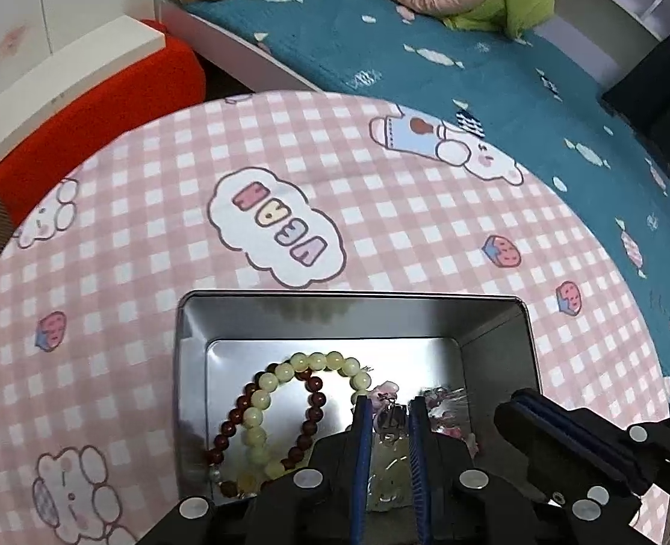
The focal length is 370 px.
(1) Identify whichever of the bed at pixel (449, 66) and the small dark-and-silver charm at pixel (389, 418) lies farther from the camera.
1. the bed
2. the small dark-and-silver charm
Solution: 1
(2) Is the point at (156, 448) further back in the scene than the point at (487, 282)?
1. Yes
2. No
Solution: 2
(3) Work out whether the point at (641, 436) or the round table at pixel (148, 217) is the more distant one.
1. the point at (641, 436)
2. the round table at pixel (148, 217)
Solution: 2
